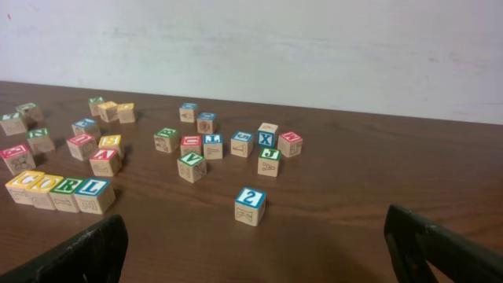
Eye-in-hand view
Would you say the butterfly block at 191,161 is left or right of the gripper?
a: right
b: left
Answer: b
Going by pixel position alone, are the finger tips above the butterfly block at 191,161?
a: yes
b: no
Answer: b
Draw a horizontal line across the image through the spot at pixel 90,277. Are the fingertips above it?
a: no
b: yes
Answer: b
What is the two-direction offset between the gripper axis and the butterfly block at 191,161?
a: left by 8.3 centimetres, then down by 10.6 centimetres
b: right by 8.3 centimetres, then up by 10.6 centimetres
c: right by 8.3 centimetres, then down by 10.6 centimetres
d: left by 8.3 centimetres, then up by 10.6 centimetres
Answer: a
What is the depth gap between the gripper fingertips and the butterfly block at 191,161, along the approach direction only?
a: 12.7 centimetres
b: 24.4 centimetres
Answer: b
